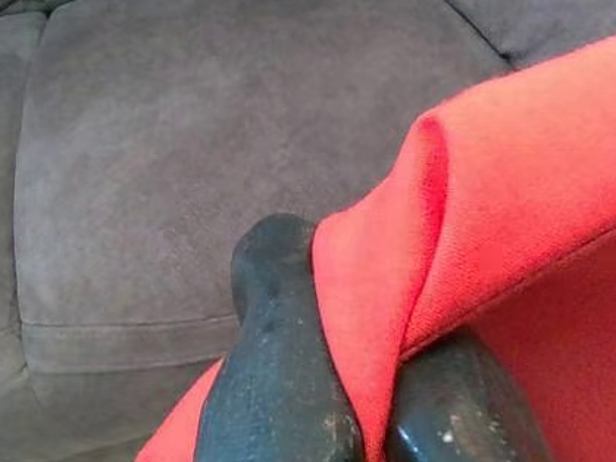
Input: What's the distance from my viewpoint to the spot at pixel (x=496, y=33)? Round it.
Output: The spot at pixel (x=496, y=33) appears at a camera distance of 21 inches.
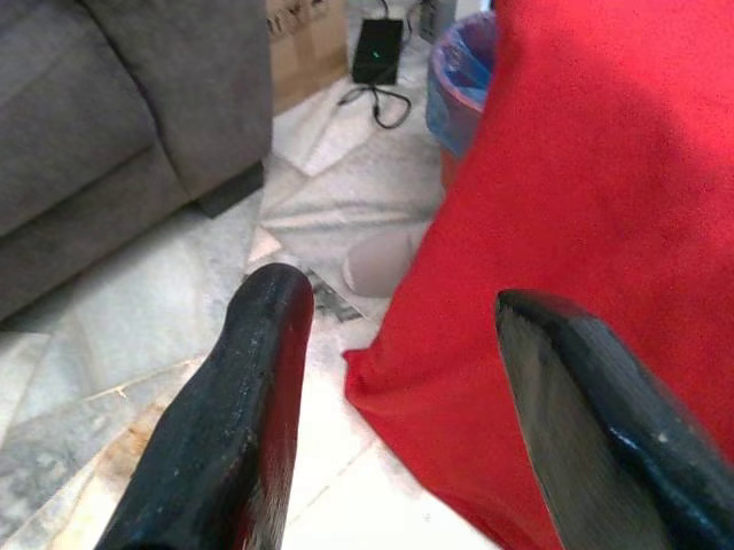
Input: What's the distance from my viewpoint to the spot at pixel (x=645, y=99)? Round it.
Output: The spot at pixel (x=645, y=99) appears at a camera distance of 10 inches.
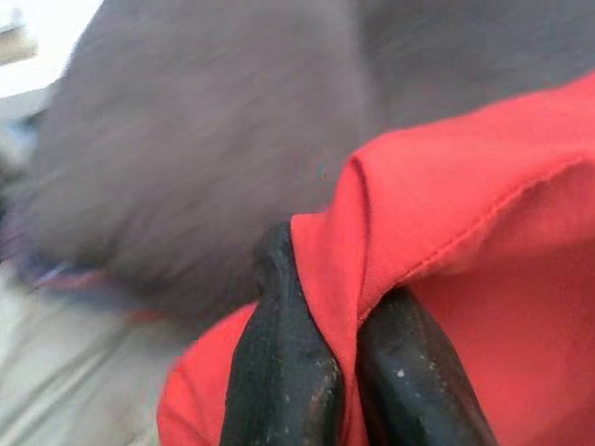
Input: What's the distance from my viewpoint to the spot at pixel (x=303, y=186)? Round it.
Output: The spot at pixel (x=303, y=186) appears at a camera distance of 11 inches.
